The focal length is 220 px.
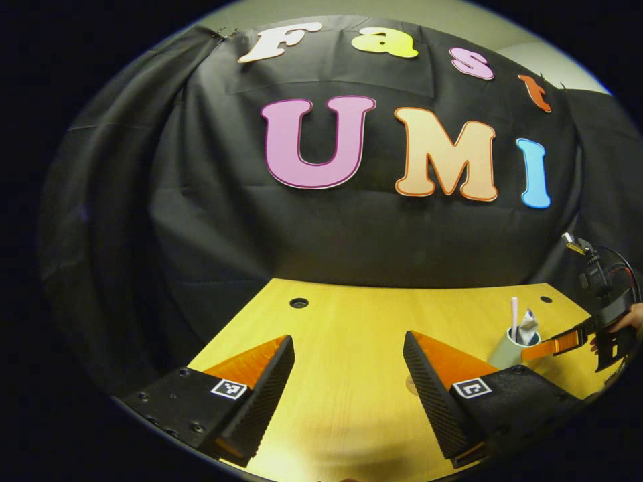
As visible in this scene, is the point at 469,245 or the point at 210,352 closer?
the point at 210,352

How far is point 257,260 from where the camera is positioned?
25.85 inches

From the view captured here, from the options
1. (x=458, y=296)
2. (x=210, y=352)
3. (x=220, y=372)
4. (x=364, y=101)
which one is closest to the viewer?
(x=220, y=372)

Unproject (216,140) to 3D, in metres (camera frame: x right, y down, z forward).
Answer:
(-0.335, -0.345, 0.535)

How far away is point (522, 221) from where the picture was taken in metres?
0.48

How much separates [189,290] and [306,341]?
0.54 m

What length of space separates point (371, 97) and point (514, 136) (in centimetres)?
51.0

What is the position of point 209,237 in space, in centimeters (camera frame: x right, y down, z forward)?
(-36.3, -1.6, 62.4)

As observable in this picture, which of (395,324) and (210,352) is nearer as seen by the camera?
(210,352)

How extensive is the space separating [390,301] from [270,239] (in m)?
0.41

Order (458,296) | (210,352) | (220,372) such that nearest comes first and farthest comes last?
(220,372), (210,352), (458,296)

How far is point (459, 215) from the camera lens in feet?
1.75

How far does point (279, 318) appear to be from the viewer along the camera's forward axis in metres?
0.50

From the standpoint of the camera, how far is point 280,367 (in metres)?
0.11

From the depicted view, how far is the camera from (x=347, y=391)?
28.2 cm

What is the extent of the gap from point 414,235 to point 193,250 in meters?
0.71

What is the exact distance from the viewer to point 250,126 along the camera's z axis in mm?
521

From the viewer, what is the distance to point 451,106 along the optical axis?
1.432 ft

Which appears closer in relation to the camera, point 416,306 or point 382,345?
point 382,345

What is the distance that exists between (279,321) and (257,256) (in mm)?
255

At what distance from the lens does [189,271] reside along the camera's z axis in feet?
2.17

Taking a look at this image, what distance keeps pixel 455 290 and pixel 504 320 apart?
227 millimetres

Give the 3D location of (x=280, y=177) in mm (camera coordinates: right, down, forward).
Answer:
(-116, -199, 561)
